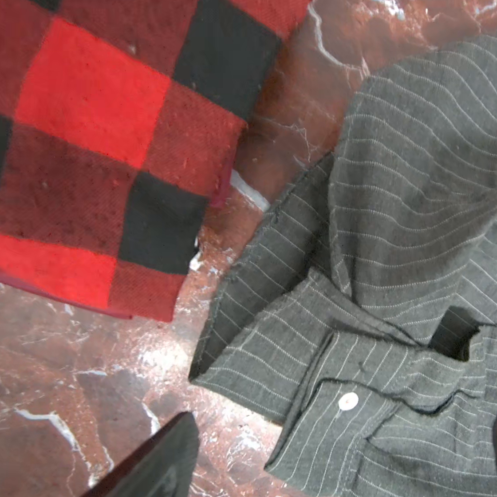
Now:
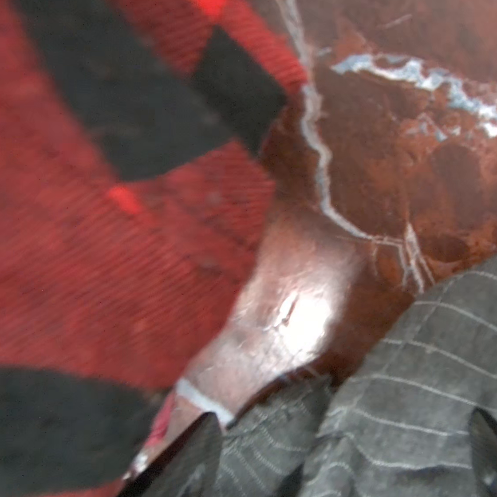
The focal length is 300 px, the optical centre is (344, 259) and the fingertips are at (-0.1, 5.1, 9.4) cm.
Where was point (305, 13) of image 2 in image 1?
out of view
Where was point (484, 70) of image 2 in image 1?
out of view
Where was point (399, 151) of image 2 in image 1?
[353, 19]
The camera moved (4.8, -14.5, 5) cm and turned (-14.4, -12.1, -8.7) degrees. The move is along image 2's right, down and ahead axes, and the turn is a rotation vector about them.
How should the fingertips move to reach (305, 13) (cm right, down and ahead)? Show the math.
Match in image 1: out of view, so can't triangulate
Estimated depth ≈ 7.6 cm
Right of the camera ≈ -1.0 cm
Down from the camera ≈ -5.9 cm
Offset = (right, down, depth) - fingertips = (-1.0, -5.9, 7.6) - (-0.1, 5.1, 9.4) = (-0.9, -11.0, -1.8) cm
Between the fingers? no
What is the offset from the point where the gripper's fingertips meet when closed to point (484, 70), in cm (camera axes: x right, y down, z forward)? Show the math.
Match in image 1: out of view, so can't triangulate
Estimated depth ≈ 8.1 cm
Right of the camera ≈ 3.8 cm
Down from the camera ≈ -4.8 cm
Offset = (right, down, depth) - fingertips = (3.8, -4.8, 8.1) - (-0.1, 5.1, 9.4) = (3.9, -9.9, -1.3) cm
Between the fingers? no
